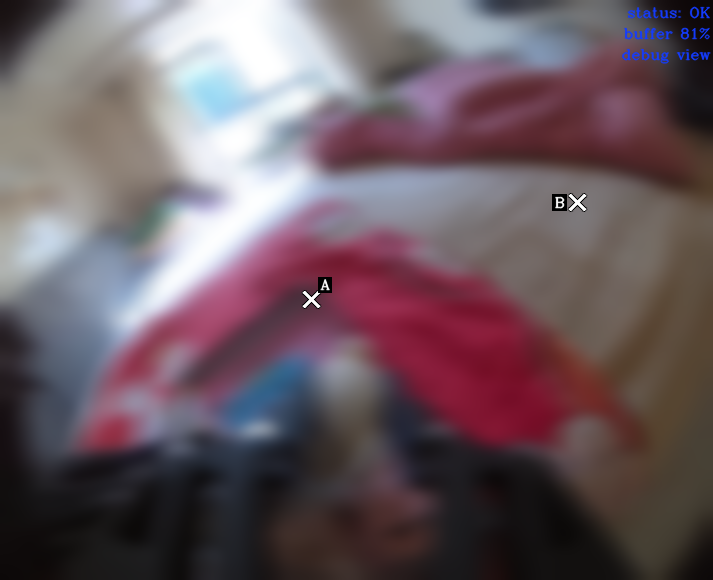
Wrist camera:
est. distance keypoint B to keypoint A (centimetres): 35.0
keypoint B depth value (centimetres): 23.9
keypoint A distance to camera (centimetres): 32.8
